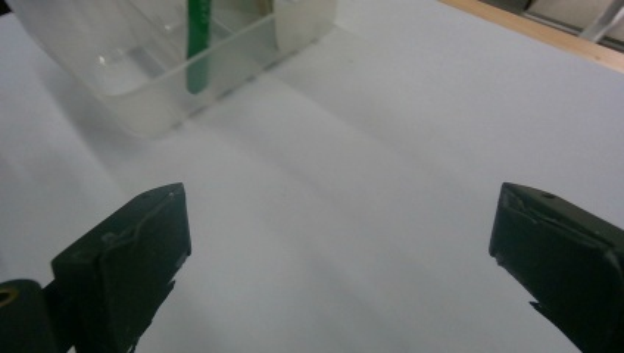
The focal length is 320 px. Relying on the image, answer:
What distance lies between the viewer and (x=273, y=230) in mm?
202

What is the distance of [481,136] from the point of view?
231 mm

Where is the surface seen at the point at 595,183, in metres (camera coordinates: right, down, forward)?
(0.183, 0.005, 0.204)

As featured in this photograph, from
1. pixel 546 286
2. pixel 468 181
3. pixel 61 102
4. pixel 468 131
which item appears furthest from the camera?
pixel 61 102

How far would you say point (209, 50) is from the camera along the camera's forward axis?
223 millimetres

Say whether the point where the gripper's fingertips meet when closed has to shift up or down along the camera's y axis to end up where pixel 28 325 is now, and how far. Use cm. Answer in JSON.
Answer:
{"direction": "down", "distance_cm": 1.7}

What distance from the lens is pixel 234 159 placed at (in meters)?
0.234

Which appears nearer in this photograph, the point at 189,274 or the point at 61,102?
the point at 189,274

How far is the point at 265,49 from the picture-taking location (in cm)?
26.3

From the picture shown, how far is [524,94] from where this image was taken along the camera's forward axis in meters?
0.251

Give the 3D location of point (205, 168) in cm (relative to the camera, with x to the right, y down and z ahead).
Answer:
(-7.7, -0.6, 23.2)

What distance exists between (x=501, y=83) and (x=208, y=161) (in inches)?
9.49

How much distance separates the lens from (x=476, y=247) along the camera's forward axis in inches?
7.36

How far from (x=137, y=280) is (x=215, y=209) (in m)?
0.150

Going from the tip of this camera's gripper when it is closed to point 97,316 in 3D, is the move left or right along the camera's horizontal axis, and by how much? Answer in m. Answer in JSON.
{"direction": "left", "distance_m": 0.048}

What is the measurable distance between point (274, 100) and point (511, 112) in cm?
18.5

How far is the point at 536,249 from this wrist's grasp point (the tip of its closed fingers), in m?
0.059

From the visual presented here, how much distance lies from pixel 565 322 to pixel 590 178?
0.630 ft

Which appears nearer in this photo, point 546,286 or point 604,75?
point 546,286

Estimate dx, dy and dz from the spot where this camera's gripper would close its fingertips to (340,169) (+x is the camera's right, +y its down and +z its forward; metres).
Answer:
(0.012, -0.011, 0.111)

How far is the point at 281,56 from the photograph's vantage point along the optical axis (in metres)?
0.284

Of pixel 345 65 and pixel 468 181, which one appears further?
pixel 345 65

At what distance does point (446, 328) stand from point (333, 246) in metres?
0.074

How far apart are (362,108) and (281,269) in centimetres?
14.0

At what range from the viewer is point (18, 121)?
0.272m

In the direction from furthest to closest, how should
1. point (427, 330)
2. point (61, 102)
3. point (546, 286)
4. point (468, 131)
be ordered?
point (61, 102), point (468, 131), point (427, 330), point (546, 286)

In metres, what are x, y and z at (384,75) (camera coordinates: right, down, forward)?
(0.063, -0.086, 0.272)
